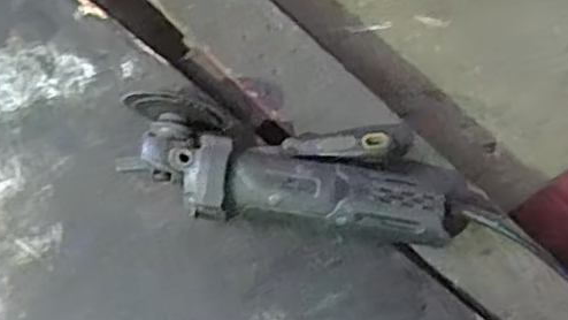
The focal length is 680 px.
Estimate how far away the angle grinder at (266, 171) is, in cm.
59.7
